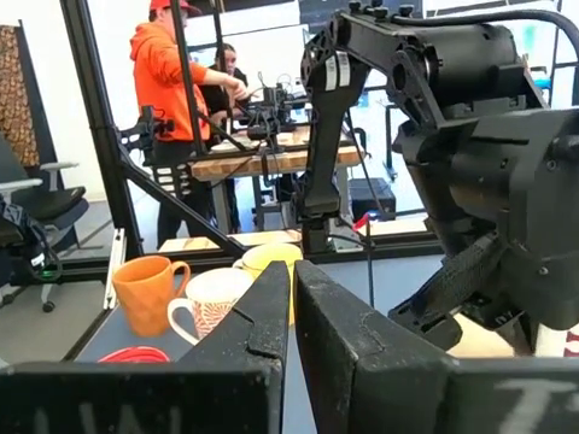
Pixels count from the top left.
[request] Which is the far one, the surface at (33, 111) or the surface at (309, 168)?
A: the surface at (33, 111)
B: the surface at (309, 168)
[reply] A
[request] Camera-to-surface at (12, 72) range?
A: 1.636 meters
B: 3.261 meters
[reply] B
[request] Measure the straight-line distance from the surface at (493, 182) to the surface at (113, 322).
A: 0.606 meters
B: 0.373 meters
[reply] A
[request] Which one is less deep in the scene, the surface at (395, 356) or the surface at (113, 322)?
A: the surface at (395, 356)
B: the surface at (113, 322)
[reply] A
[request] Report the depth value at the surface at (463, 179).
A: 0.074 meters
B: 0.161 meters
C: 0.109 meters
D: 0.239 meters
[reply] D
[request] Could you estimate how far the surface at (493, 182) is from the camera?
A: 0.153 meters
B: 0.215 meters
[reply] B
